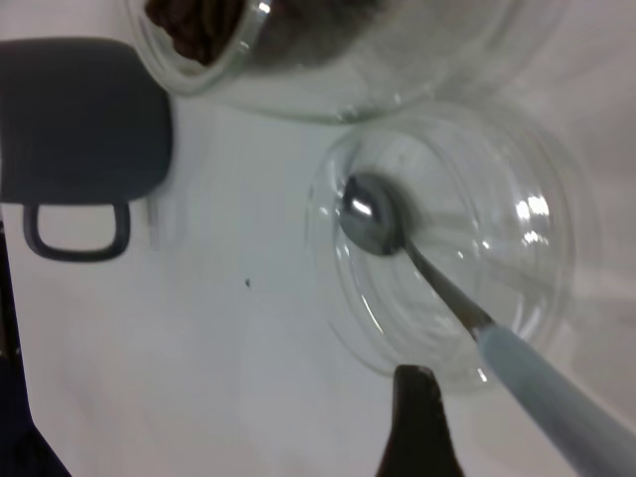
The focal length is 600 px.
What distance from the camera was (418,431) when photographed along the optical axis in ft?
0.318

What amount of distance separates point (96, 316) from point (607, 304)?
1.475ft

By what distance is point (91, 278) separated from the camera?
20.25 inches

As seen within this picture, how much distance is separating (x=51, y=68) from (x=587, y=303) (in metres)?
0.267

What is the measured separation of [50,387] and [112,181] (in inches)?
19.12

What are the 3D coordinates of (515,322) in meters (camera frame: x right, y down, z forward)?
(0.057, 0.022, 0.173)

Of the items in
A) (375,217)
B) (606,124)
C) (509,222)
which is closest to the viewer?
(606,124)

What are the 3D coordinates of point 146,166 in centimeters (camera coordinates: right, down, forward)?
(-9.1, -4.2, 33.1)

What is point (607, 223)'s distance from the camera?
14.7 cm

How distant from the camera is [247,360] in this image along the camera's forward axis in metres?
0.307

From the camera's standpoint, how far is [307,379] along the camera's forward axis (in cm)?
26.5

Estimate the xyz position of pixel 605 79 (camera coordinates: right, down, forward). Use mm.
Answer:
(68, -39, 143)

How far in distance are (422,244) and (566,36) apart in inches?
2.95

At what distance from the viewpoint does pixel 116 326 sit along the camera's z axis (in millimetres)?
476

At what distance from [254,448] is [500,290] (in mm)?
187

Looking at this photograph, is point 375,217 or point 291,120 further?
point 291,120

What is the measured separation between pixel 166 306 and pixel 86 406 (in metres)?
0.263

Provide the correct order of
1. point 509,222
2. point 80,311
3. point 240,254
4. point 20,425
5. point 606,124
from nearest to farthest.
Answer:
point 606,124, point 509,222, point 240,254, point 80,311, point 20,425

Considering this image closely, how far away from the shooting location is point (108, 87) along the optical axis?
0.312 metres

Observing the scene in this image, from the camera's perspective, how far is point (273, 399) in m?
0.292

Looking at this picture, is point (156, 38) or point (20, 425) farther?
point (20, 425)

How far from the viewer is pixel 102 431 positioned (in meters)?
0.554

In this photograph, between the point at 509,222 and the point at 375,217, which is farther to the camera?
the point at 375,217
